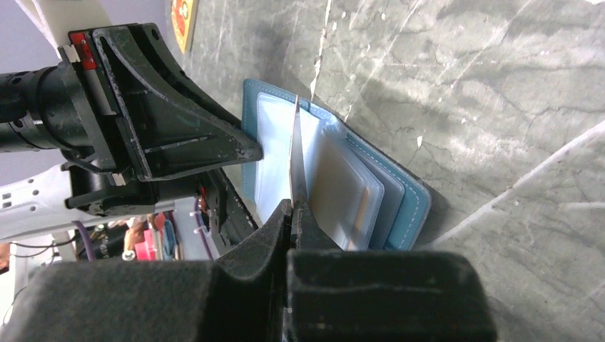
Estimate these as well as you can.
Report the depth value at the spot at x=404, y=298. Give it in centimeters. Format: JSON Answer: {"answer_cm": 3.1}
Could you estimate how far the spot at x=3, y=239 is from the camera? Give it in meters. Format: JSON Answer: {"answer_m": 0.358}
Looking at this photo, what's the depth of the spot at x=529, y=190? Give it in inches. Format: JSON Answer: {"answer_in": 3.8}
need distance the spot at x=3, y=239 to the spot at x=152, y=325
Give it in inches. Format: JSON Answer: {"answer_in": 18.8}
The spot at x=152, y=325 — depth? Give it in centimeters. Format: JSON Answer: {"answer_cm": 3.0}
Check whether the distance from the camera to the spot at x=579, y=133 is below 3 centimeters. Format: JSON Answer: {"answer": false}
